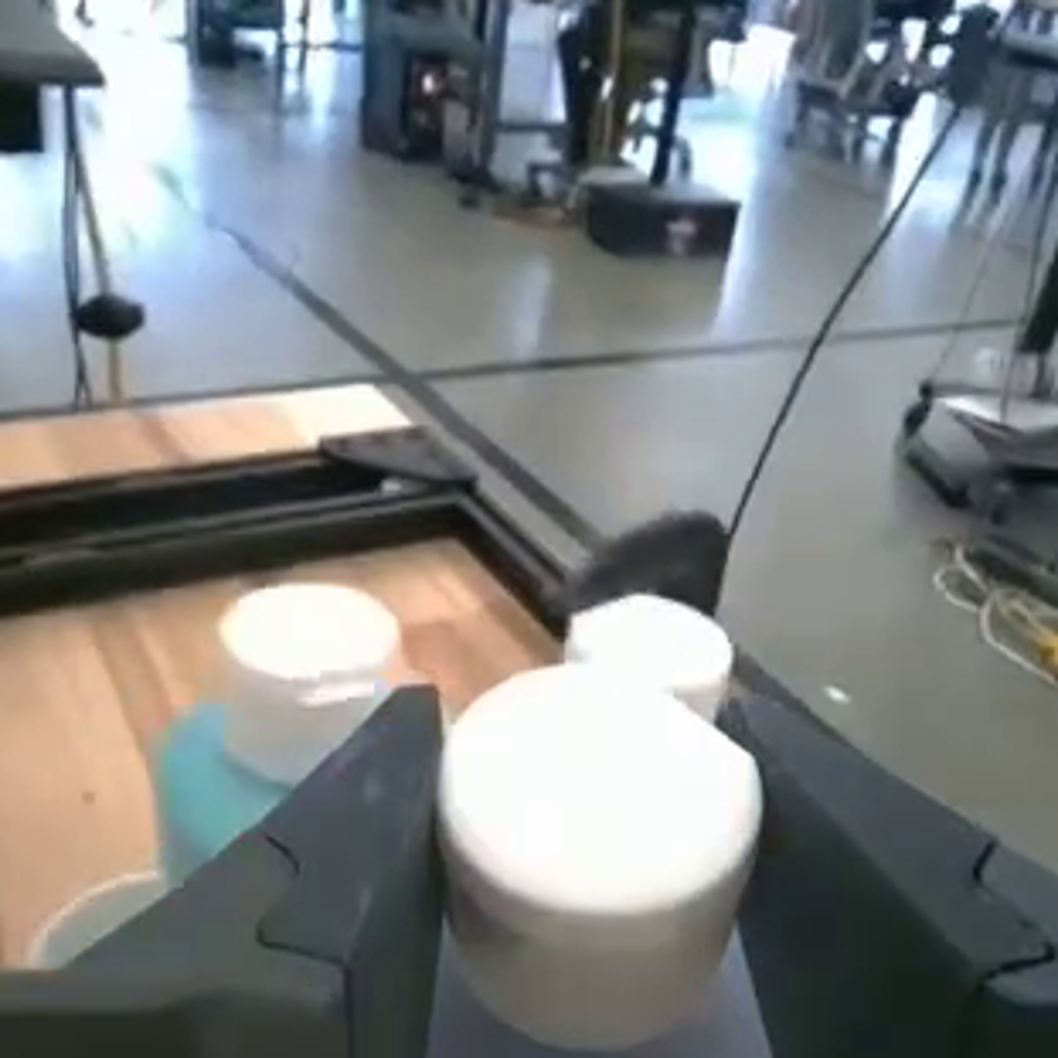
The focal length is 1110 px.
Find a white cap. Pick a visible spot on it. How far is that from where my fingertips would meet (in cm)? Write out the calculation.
Where the fingertips would meet: pixel (607, 795), depth ≈ 10.9 cm
White cap: pixel (597, 818), depth ≈ 8.7 cm
Ahead = object depth - fingertip depth = 8.7 - 10.9 = -2.2 cm
Right of the fingertips ≈ -0.3 cm
Down from the fingertips ≈ -0.2 cm
Distance = sqrt(ahead^2 + right^2 + down^2) = sqrt((-2.2)^2 + (-0.3)^2 + (-0.2)^2) = 2.2 cm
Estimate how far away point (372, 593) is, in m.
0.488
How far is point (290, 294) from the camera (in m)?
3.408
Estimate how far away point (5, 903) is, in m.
0.326
